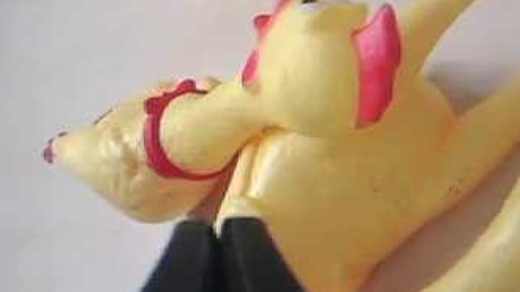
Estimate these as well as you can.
Input: To reach the red collar seen at (x=155, y=106) from the image centre, should the gripper move away from or towards the image's right edge?
[A] towards
[B] away from
Output: B
Input: If this photo were rotated 90 degrees counterclockwise, would the red collar seen at (x=155, y=106) end up nearer the bottom or top?
[A] bottom
[B] top
Output: A
